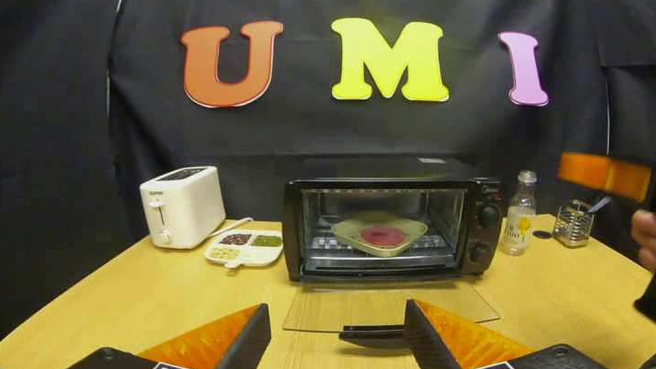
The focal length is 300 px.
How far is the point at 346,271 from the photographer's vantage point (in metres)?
0.46

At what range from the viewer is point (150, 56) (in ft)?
2.31

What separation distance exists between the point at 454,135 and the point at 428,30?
0.38 meters

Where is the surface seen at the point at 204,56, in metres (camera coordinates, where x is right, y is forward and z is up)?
(-0.374, 0.737, 0.430)

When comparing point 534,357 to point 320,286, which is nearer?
point 534,357

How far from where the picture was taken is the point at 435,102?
0.78 m

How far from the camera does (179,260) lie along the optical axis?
0.54 m

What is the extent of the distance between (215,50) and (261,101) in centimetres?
24.2

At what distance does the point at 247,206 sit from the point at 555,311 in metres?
0.81

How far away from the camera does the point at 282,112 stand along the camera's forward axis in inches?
31.06

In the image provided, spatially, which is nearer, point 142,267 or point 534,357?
point 534,357

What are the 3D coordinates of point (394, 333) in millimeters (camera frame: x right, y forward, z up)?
(75, 290, -195)

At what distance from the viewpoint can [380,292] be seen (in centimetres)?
44.3

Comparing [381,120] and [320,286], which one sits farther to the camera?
[381,120]

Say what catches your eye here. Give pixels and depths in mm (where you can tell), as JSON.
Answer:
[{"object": "let-down glass door", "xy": [390, 306]}, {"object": "wooden worktop", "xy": [144, 304], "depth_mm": 373}, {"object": "wire holder", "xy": [572, 223]}, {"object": "electric oven", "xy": [391, 228], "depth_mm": 539}, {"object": "bottle", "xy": [519, 214], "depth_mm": 490}, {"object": "snack dish", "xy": [245, 249], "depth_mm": 570}]

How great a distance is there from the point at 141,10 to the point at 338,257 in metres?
1.05

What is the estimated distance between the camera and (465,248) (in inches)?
16.68

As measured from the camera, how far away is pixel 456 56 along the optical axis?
0.74 metres
